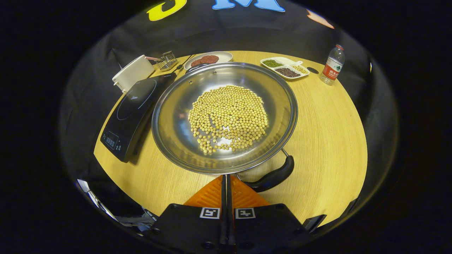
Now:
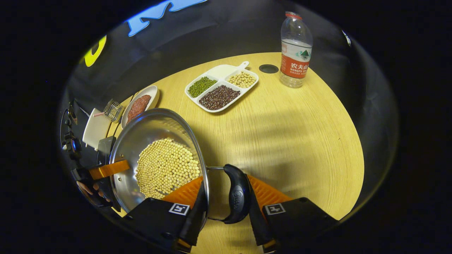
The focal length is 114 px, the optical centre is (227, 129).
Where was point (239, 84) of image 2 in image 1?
[299, 71]
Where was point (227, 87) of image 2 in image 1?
[291, 70]
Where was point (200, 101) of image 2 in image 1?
[275, 71]
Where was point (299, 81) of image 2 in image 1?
[332, 81]
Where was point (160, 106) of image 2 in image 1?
hidden
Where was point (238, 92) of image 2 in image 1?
[299, 74]
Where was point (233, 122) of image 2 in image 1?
[297, 88]
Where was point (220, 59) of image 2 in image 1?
[278, 53]
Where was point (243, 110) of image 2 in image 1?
[301, 84]
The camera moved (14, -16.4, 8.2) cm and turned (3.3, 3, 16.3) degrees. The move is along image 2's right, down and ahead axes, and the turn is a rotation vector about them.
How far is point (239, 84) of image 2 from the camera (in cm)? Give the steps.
In image 1: (299, 71)
Lens distortion: too large to triangulate
Estimated depth ≈ 24.5 cm
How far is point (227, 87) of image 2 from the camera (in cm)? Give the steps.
In image 1: (291, 70)
Lens distortion: too large to triangulate
Estimated depth ≈ 25.2 cm
